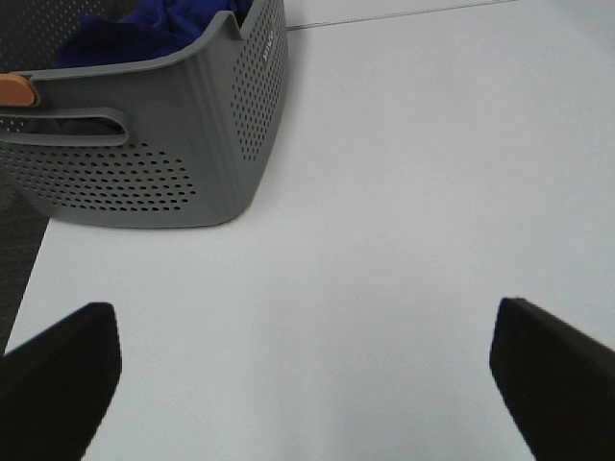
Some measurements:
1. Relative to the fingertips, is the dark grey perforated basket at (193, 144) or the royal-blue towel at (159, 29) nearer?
the dark grey perforated basket
